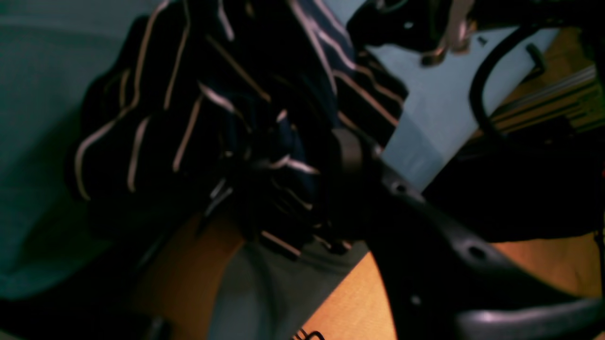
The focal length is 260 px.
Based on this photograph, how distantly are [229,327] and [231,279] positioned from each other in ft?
0.115

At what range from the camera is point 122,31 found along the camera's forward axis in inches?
8.40

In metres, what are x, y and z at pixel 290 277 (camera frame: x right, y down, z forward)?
(-0.015, 0.091, 0.222)

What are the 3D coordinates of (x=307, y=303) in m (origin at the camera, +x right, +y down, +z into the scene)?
(0.000, 0.114, 0.223)

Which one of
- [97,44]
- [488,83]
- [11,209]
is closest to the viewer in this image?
[11,209]

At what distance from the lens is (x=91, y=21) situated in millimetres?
206

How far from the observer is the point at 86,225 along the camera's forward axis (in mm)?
177

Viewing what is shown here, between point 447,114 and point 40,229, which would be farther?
point 447,114

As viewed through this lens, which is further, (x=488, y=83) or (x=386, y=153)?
(x=488, y=83)

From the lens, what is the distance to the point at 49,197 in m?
0.173

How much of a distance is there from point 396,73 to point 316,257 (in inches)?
9.87

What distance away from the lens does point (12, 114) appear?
0.174m

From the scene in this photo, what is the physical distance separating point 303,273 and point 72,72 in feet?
0.803

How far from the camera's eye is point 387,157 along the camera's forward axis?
0.298m

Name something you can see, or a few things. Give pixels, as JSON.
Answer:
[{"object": "crumpled t-shirt", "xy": [213, 117]}]

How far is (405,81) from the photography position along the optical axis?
0.334 metres

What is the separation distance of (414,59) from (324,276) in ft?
1.002

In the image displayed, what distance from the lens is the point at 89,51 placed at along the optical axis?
0.201m
